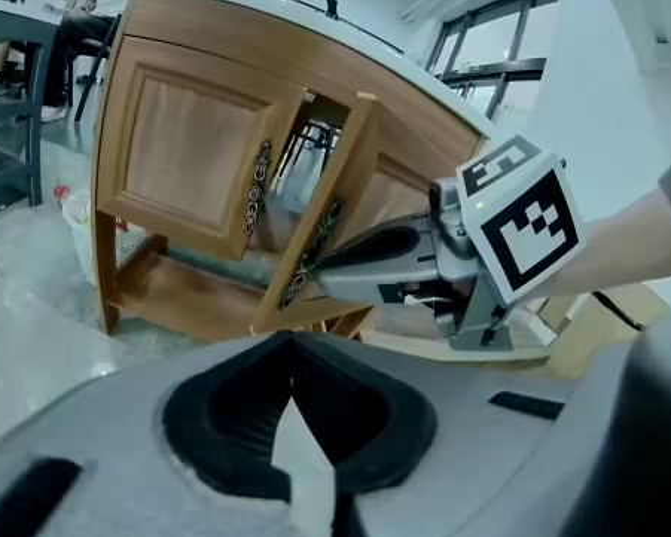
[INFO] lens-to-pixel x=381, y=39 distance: 3924 mm.
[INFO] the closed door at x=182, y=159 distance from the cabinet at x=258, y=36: 195 mm.
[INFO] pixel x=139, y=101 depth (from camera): 170 mm.
